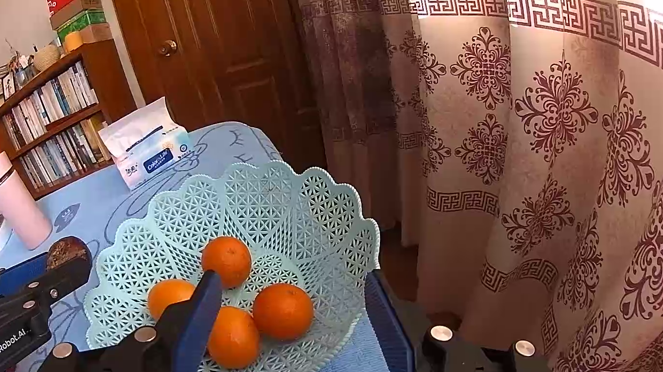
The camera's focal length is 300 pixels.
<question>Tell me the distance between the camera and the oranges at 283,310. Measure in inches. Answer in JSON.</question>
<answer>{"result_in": 6.6}</answer>
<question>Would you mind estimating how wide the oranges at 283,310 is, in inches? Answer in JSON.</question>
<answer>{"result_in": 1.5}</answer>
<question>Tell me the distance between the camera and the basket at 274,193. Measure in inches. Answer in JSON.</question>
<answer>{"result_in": 10.5}</answer>
